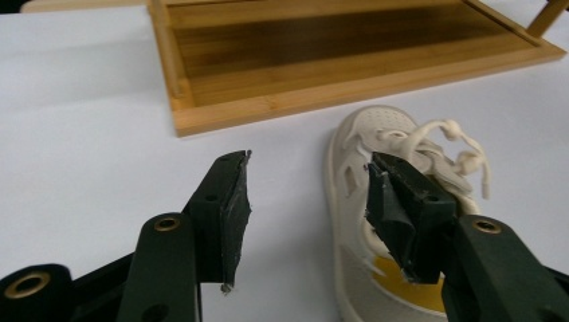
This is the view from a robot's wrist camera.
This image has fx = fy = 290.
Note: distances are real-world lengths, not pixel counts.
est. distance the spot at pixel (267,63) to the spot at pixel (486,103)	22.4 centimetres.
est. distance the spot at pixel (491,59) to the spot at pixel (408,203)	34.7 centimetres.
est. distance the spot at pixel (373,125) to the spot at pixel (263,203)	9.4 centimetres.
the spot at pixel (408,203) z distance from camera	8.0 centimetres.
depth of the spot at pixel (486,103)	29.2 centimetres.
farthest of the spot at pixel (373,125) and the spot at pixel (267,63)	The spot at pixel (267,63).
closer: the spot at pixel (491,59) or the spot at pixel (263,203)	The spot at pixel (263,203).
